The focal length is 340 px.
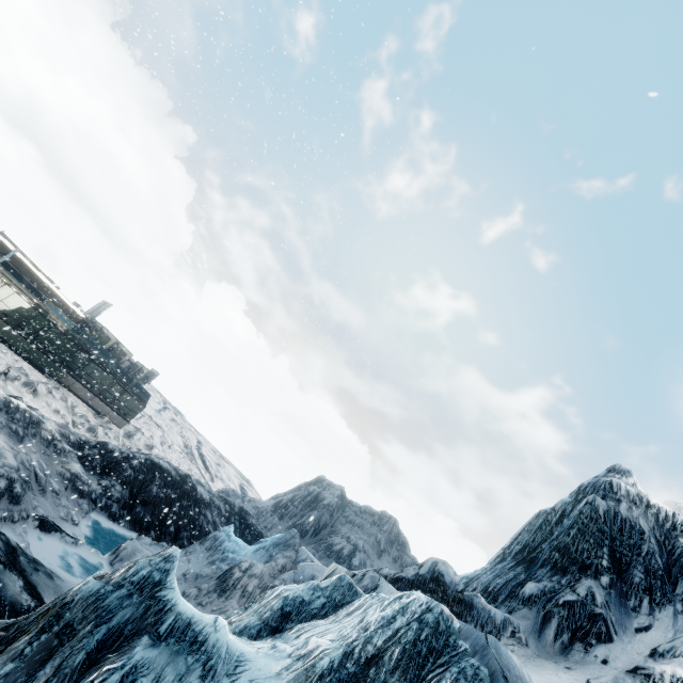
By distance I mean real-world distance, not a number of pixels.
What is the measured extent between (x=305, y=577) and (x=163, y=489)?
10.8 m

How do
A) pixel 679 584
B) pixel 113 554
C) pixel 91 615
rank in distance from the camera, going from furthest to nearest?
1. pixel 679 584
2. pixel 113 554
3. pixel 91 615

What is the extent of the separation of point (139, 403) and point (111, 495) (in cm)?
1519

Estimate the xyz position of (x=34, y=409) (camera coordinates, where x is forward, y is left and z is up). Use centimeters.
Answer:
(1889, 1697, -375)

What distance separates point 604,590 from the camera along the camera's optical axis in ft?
48.6

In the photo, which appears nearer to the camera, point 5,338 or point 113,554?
point 113,554

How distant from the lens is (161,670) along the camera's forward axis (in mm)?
3734

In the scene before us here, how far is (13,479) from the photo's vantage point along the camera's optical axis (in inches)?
389

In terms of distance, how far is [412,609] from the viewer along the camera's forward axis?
4.57 m

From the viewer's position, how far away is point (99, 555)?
12.0m

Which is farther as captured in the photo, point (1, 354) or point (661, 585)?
point (1, 354)

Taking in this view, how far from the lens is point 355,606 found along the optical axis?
564 cm

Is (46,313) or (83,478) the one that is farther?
(46,313)

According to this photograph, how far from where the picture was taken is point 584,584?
1499cm

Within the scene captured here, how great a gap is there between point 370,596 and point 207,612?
8799mm

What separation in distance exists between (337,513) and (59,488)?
96.1 feet

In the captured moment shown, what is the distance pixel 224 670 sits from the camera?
4012mm

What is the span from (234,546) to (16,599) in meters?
9.61

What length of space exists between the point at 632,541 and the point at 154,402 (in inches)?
2098

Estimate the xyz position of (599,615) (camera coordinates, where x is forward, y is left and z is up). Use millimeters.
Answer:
(13742, -10371, -11015)

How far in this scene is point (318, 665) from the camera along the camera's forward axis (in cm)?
401

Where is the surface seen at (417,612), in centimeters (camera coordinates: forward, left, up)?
(455, -102, -361)

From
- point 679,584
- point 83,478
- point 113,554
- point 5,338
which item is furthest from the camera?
point 5,338
